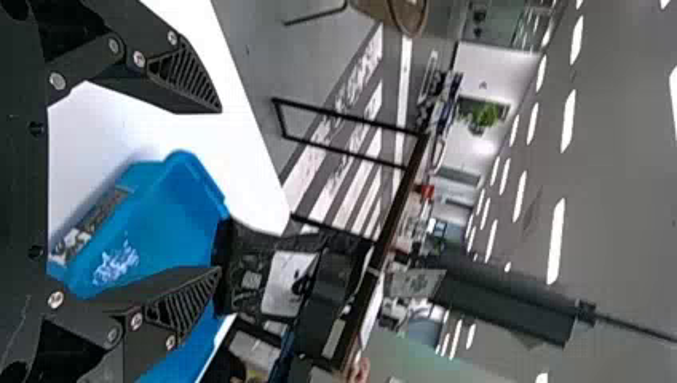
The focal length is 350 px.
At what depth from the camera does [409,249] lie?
166.6 centimetres

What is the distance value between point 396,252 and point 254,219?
3.410 ft

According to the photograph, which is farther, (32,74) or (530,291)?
(530,291)

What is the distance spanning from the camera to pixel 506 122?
28.045ft

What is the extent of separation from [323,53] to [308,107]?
767 mm

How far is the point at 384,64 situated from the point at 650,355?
356.7cm

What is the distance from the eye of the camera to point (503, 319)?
66.17 inches

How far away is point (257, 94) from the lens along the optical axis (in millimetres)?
1918

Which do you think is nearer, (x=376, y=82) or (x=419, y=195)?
(x=419, y=195)

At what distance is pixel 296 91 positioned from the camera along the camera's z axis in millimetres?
2299

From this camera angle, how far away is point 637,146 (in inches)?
131.88

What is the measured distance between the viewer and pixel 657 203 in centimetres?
280.3

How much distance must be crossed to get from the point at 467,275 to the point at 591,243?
279.9 cm

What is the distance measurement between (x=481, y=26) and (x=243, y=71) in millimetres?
9676

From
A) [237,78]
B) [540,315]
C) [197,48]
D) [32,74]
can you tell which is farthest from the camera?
[540,315]

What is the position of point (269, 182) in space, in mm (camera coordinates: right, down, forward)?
(-148, -16, 732)

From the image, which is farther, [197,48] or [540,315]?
[540,315]

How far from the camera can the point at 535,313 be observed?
5.417ft

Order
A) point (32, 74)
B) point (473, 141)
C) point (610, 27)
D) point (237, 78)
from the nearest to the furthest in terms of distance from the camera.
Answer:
point (32, 74), point (237, 78), point (610, 27), point (473, 141)

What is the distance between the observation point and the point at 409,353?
7.537 feet

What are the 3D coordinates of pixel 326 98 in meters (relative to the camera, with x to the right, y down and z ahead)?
(-0.100, -0.746, 2.795)

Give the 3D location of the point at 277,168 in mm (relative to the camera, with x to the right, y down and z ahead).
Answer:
(-424, -150, 2375)

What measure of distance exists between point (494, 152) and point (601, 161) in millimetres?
4566
